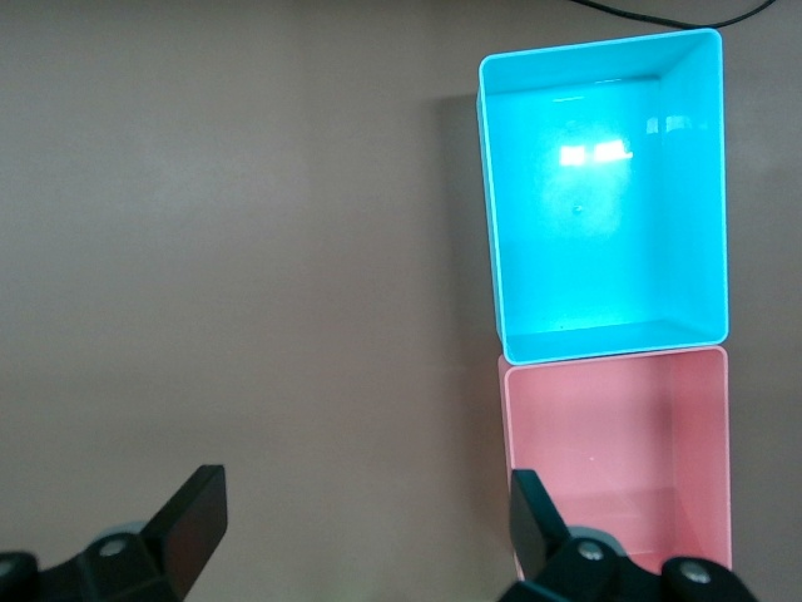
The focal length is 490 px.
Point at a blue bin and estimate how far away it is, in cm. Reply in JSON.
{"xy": [603, 132], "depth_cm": 58.7}
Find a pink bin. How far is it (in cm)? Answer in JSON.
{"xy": [622, 435], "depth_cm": 63.5}
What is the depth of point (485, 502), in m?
0.65
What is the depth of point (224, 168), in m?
0.60
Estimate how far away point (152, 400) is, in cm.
64.2
